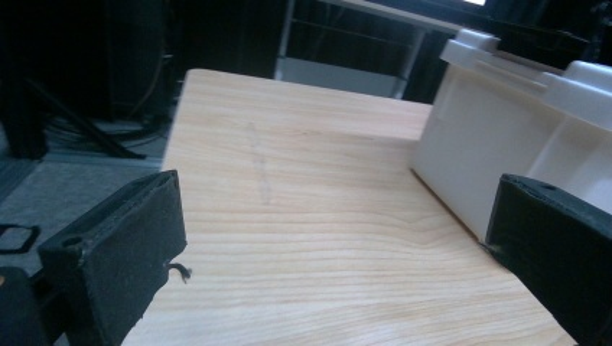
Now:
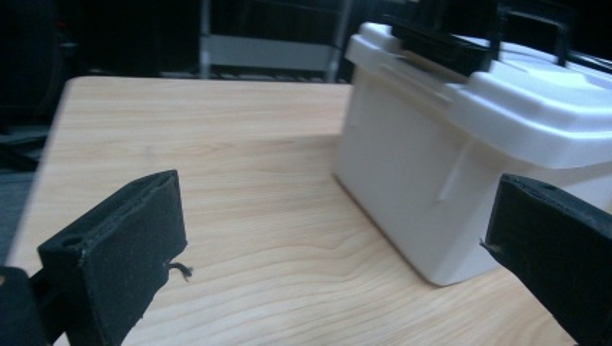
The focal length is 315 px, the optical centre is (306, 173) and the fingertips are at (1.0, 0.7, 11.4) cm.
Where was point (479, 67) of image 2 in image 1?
[579, 57]
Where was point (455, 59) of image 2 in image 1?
[555, 49]
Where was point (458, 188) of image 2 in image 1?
[547, 167]
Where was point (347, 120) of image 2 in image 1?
[426, 120]
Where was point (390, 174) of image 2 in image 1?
[472, 162]
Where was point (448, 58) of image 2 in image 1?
[548, 48]
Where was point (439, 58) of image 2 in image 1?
[539, 48]
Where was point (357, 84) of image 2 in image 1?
[446, 83]
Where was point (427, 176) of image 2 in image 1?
[513, 160]
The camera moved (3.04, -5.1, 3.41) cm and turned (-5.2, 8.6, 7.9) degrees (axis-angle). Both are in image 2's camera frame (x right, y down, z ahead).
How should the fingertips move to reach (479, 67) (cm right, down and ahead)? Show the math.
Match in image 1: (579, 57)
Lens distortion: small
Corrected for the turn = (579, 57) rotated by (5.2, -8.6, -7.9) degrees = (496, 6)
Disparity in y = 6 - 67 = -61 px
Pixels from centre = 6 - 173 = -167 px
Depth = (focal length * move down - pixels from centre * move ahead) / disparity = (315 * (-5.1) - (-167) * 3.41) / (-61) = (-1606.5 - (-569.47)) / (-61) = -1037.03 / (-61) = 17.0 cm
Right of the camera: about 9.5 cm
Down from the camera: about -5.8 cm
Offset = (right, down, depth) - fingertips = (9.5, -5.8, 17.0) - (1.0, 0.7, 11.4) = (8.5, -6.5, 5.6) cm
Between the fingers? no
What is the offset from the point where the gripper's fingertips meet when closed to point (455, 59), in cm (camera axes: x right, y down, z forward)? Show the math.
Match in image 1: (555, 49)
Lens distortion: small
Corrected for the turn = (555, 49) rotated by (5.2, -8.6, -7.9) degrees = (475, 0)
Disparity in y = 0 - 59 = -59 px
Pixels from centre = 0 - 173 = -173 px
Depth = (focal length * move down - pixels from centre * move ahead) / disparity = (315 * (-5.1) - (-173) * 3.41) / (-59) = (-1606.5 - (-589.93)) / (-59) = -1016.57 / (-59) = 17.2 cm
Right of the camera = (x - centre x) * depth / focal length = (455 - 306) * 17.2 / 315 = 8.1 cm
Down from the camera = (y - centre y) * depth / focal length = (59 - 173) * 17.2 / 315 = -6.2 cm
Offset = (right, down, depth) - fingertips = (8.1, -6.2, 17.2) - (1.0, 0.7, 11.4) = (7.1, -6.9, 5.8) cm
Between the fingers? no
